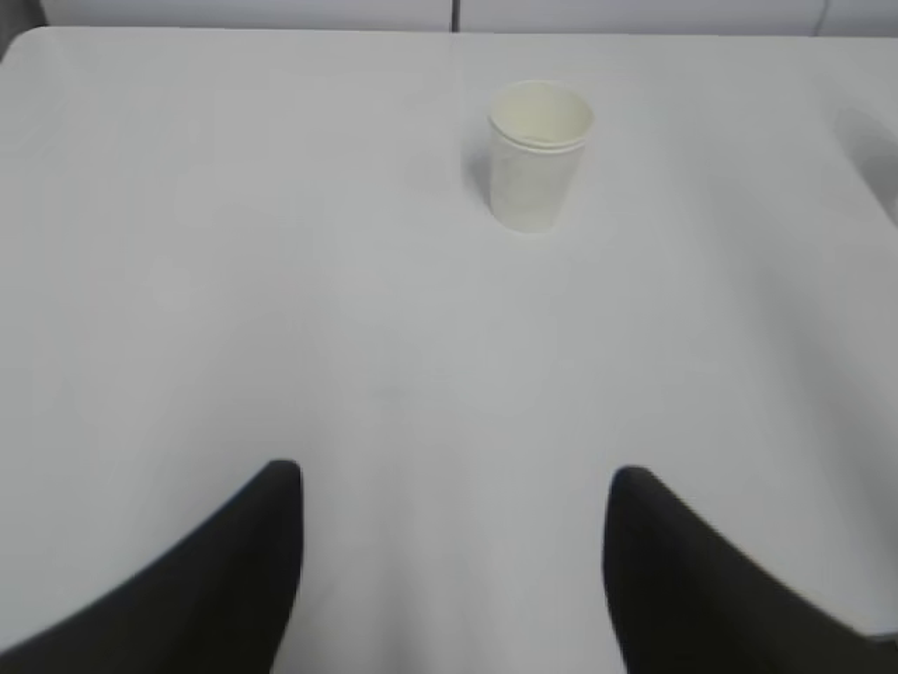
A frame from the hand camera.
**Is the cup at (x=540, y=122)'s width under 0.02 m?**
No

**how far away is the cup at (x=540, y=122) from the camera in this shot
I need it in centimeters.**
About 48.2 cm

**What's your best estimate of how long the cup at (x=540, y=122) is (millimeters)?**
About 100 mm

